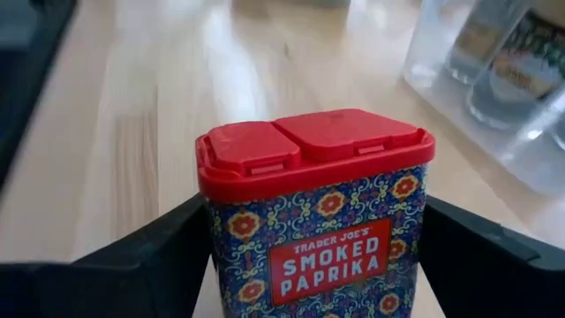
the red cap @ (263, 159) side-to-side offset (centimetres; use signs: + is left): 1.5
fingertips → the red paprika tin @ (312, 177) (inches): 1.5
